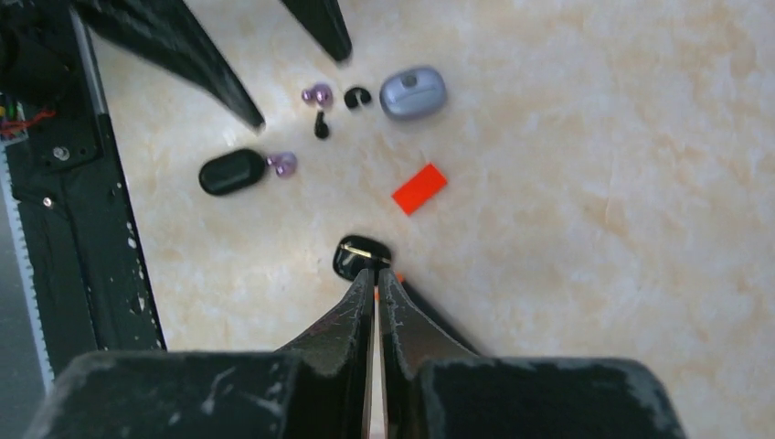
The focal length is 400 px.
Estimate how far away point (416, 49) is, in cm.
40.0
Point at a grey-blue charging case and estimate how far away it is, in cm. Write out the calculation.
Position in the image: (413, 92)
Edges: (381, 104), (444, 84)
Apparent span = √((444 - 381)² + (104 - 84)²) = 66 px
Actual span ≈ 6.1 cm
Depth = focal length · actual span / apparent span = 400 · 6.1 / 66 = 37.0 cm
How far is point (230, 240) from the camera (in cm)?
40.0
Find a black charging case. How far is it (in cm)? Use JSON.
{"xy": [231, 171], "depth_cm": 38.2}
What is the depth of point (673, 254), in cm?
36.5
